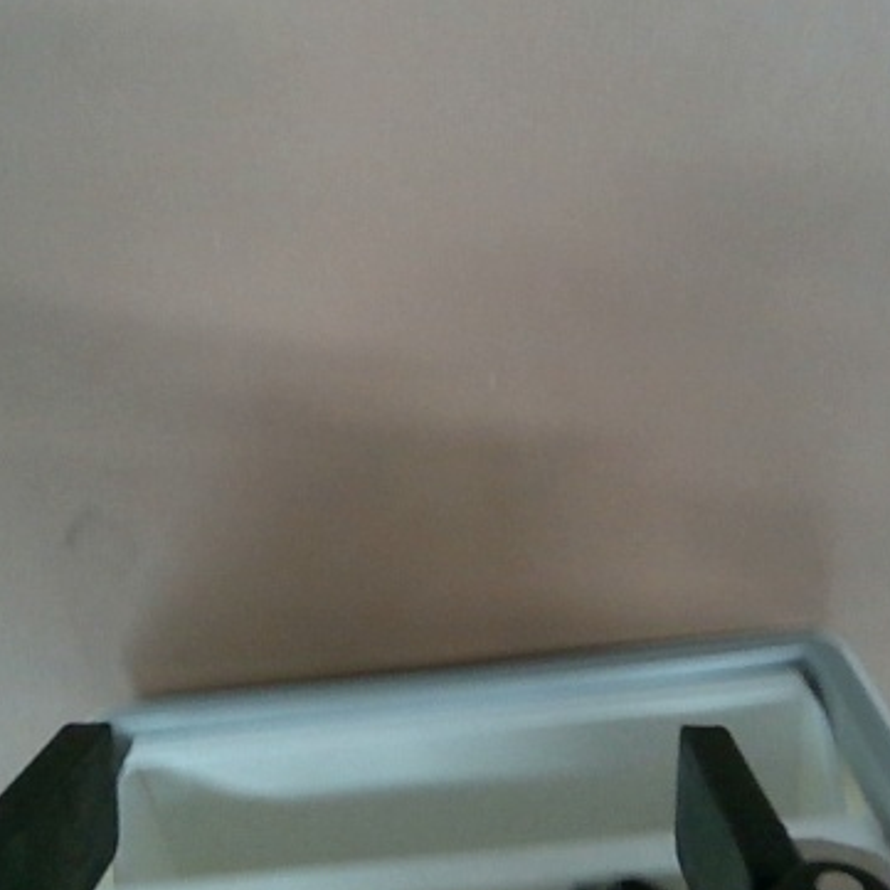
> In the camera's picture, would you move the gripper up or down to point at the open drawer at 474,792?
down
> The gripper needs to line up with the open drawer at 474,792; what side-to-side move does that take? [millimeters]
right by 17 mm
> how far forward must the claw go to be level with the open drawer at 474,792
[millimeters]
around 186 mm
